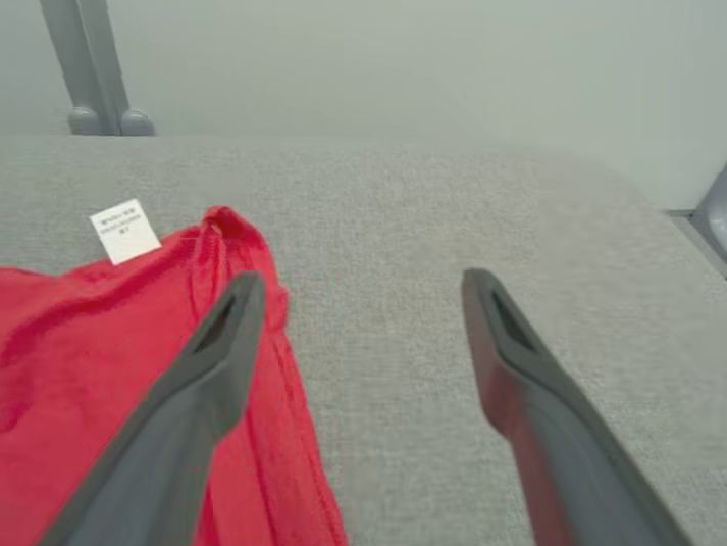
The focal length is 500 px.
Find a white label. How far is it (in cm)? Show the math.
Position in the image: (123, 229)
Edges: (101, 243), (147, 220)
Size in pixels = √((147 − 101)² + (243 − 220)²) = 51 px
Actual size ≈ 2.7 cm
Distance from the camera = focal length × actual size ÷ size in pixels = 500 × 2.7 ÷ 51 = 26.5 cm
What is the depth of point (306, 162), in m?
0.38
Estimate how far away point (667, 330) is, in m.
0.28
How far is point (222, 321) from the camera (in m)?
0.09
